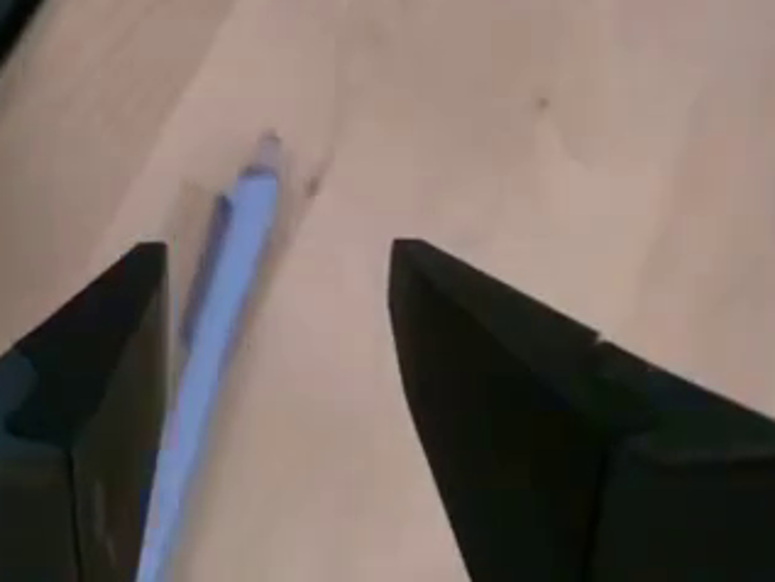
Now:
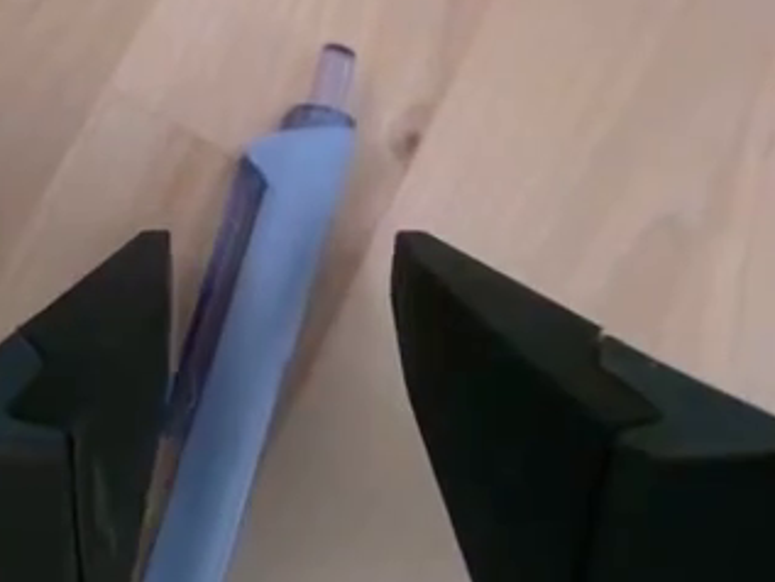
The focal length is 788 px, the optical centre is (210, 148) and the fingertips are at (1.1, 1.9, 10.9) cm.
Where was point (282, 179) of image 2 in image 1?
[238, 207]
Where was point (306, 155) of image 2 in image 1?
[254, 194]
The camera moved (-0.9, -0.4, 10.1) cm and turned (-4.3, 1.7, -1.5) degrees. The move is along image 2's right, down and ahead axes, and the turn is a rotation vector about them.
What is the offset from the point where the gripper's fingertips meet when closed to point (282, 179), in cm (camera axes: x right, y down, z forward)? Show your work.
In image 1: (238, 207)
Lens distortion: small
Without the rotation = (238, 207) rotated by (4.3, -1.7, 1.5) degrees = (214, 148)
Parallax in x = 214 - 282 = -68 px
Pixels from centre = 214 - 210 = 4 px
Depth = (focal length * move right - pixels from centre * move ahead) / parallax = (788 * (-0.9) - 4 * 10.1) / (-68) = (-709.2 - 40.4) / (-68) = -749.6 / (-68) = 11.0 cm
Right of the camera = (x - centre x) * depth / focal length = (282 - 210) * 11.0 / 788 = 1.0 cm
Down from the camera = (y - centre y) * depth / focal length = (179 - 148) * 11.0 / 788 = 0.4 cm
From the fingertips = (right, down, depth) - fingertips = (1.0, 0.4, 11.0) - (1.1, 1.9, 10.9) = (-0.1, -1.5, 0.1) cm
Between the fingers? maybe
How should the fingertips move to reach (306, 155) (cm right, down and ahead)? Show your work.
In image 1: (254, 194)
Lens distortion: small
Without the rotation = (254, 194) rotated by (4.3, -1.7, 1.5) degrees = (230, 136)
Parallax in x = 230 - 306 = -76 px
Pixels from centre = 230 - 210 = 20 px
Depth = (focal length * move right - pixels from centre * move ahead) / parallax = (788 * (-0.9) - 20 * 10.1) / (-76) = (-709.2 - 202) / (-76) = -911.2 / (-76) = 12.0 cm
Right of the camera = (x - centre x) * depth / focal length = (306 - 210) * 12.0 / 788 = 1.5 cm
Down from the camera = (y - centre y) * depth / focal length = (155 - 148) * 12.0 / 788 = 0.1 cm
From the fingertips = (right, down, depth) - fingertips = (1.5, 0.1, 12.0) - (1.1, 1.9, 10.9) = (0.4, -1.8, 1.1) cm
Between the fingers? no
